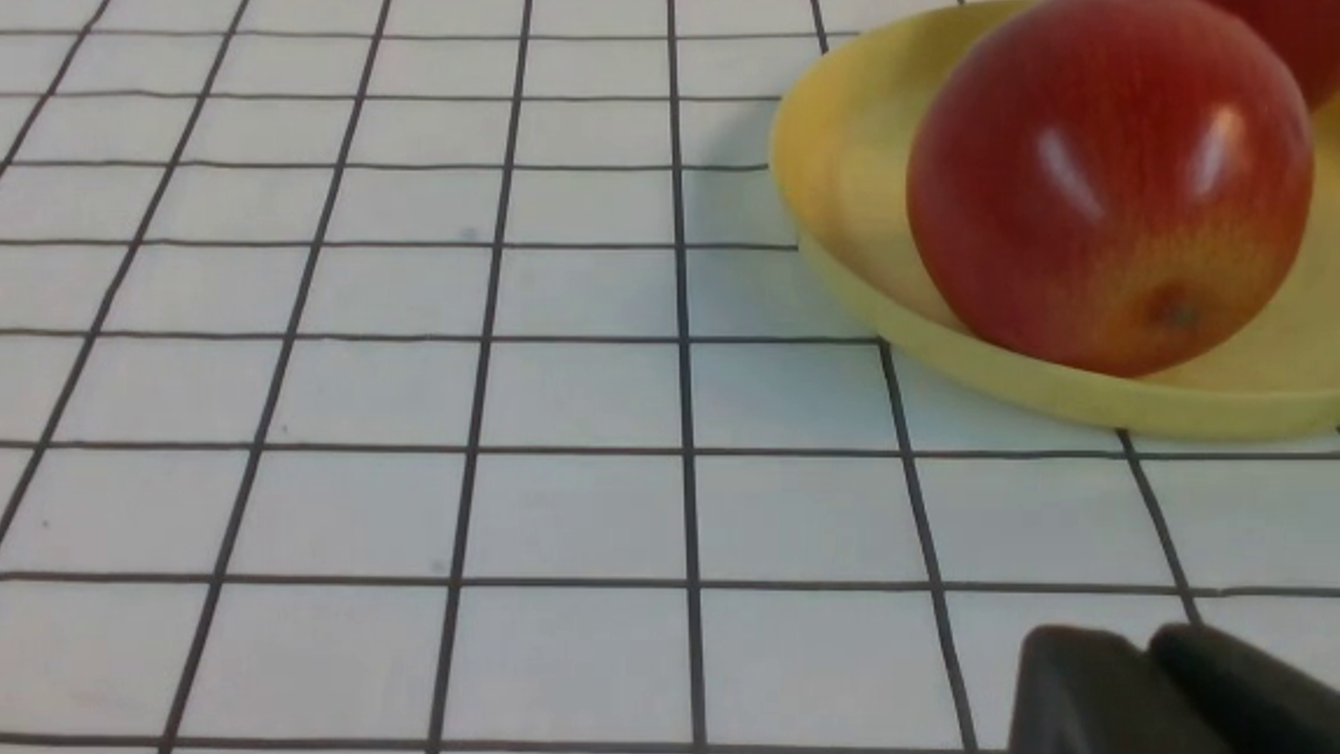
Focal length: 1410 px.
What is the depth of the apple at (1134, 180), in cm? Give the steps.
Actual size ~ 8.0 cm
Edges: (917, 131), (1306, 220)
Size in pixels = sqrt((1306 - 917)**2 + (220 - 131)**2) = 399 px
Distance = focal length * actual size / size in pixels = 1410 * 8.0 / 399 = 28.3 cm
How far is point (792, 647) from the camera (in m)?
0.269
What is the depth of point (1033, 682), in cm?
10.5
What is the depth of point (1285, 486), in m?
0.297
